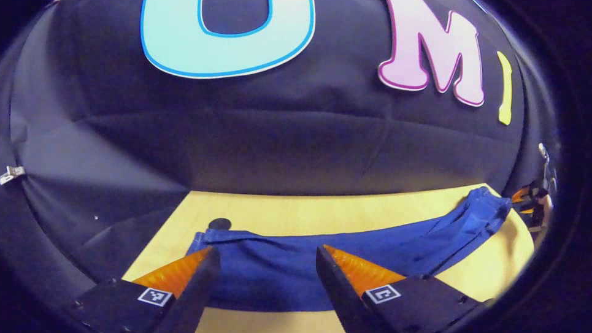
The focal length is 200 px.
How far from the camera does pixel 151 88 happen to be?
0.247m

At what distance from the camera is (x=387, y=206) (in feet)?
1.371

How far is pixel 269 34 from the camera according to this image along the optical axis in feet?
0.702

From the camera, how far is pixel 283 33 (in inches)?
8.47

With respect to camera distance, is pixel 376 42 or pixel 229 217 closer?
pixel 376 42

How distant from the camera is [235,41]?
21.5 centimetres

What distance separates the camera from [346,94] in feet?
0.967

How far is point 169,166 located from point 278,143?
25.3 centimetres

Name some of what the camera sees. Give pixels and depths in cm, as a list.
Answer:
- wooden table [316,216]: 39.2 cm
- small black disc [219,223]: 34.7 cm
- blue jeans [365,244]: 29.7 cm

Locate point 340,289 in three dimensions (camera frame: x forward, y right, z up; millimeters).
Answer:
(86, 28, -76)

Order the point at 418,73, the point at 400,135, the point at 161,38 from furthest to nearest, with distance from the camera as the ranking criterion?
the point at 400,135, the point at 418,73, the point at 161,38

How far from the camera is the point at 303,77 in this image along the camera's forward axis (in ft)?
0.897

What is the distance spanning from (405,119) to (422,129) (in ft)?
0.194

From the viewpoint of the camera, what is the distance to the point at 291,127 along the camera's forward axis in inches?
13.03

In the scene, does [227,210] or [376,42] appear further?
[227,210]

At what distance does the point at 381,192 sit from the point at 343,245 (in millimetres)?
218

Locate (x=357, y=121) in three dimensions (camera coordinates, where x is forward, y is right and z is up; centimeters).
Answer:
(33.0, 11.2, 8.9)
